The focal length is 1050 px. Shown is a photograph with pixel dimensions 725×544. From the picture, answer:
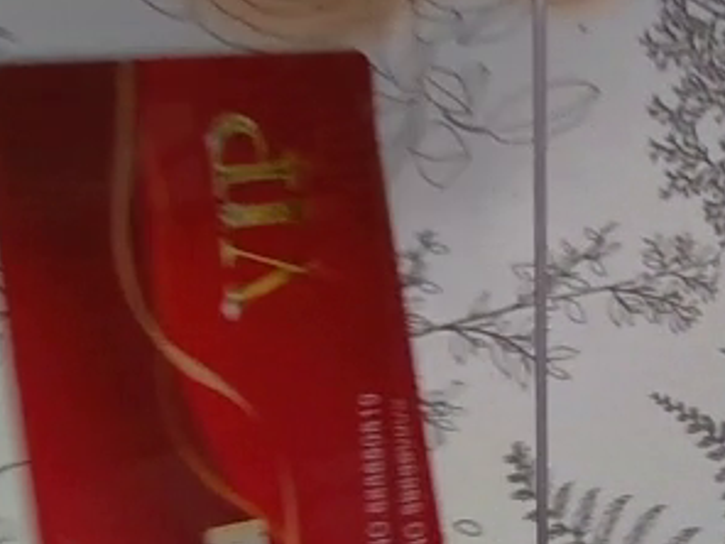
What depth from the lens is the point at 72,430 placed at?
0.513 feet

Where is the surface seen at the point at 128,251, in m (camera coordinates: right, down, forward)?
(-0.032, -0.003, 0.154)

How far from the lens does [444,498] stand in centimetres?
17.5

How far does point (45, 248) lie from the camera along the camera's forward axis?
15.2 cm

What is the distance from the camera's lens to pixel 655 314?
180 mm

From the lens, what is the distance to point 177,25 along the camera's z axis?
152 millimetres

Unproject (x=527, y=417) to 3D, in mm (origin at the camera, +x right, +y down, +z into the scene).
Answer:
(28, 25, 177)

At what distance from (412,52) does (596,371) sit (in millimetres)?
63

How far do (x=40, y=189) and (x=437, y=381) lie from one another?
66mm

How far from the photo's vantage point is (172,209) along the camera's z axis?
15.5 centimetres

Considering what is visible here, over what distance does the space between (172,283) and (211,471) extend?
0.095 feet

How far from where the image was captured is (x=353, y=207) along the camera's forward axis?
16.2cm

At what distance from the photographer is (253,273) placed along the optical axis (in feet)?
0.523

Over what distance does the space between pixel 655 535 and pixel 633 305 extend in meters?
0.044

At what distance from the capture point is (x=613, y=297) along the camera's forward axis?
0.178 m

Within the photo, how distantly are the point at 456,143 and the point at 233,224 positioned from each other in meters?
0.037

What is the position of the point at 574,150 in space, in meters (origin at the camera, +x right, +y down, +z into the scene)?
(0.035, -0.020, 0.171)
